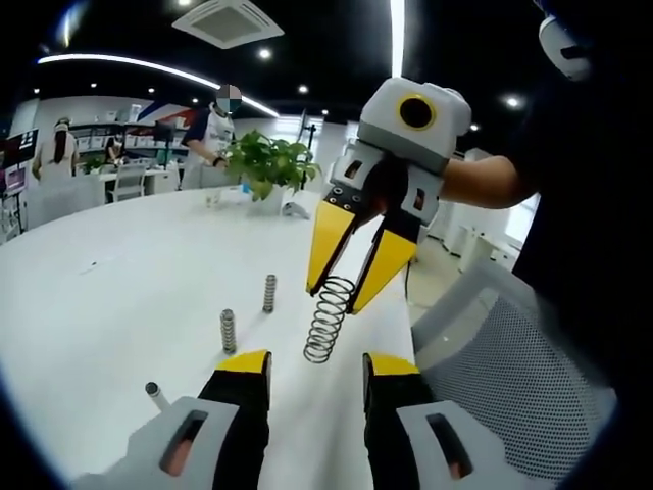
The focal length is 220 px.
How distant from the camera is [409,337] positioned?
298 mm

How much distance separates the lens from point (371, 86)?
2968mm

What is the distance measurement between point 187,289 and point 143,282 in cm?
9.0

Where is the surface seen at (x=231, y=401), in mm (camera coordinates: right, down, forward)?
(-35, 56, 62)

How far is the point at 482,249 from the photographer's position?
2.721 meters

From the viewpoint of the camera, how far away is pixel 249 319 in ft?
0.894

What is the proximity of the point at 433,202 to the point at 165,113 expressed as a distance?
551.4cm

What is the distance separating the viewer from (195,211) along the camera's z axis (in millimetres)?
700

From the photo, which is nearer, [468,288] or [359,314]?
[468,288]

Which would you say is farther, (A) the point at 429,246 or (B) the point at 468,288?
(A) the point at 429,246

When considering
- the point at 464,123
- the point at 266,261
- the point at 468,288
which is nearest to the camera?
the point at 464,123

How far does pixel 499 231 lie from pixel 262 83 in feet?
18.262

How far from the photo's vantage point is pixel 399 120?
0.127 metres

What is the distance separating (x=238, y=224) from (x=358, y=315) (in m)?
0.496

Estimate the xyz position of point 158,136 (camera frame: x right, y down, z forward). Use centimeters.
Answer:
(-269.5, -191.0, 236.2)

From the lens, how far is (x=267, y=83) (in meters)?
3.301

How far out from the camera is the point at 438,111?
0.367 feet

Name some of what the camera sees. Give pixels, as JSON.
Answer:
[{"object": "bare pin", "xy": [152, 392]}, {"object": "small coil spring", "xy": [327, 319]}]
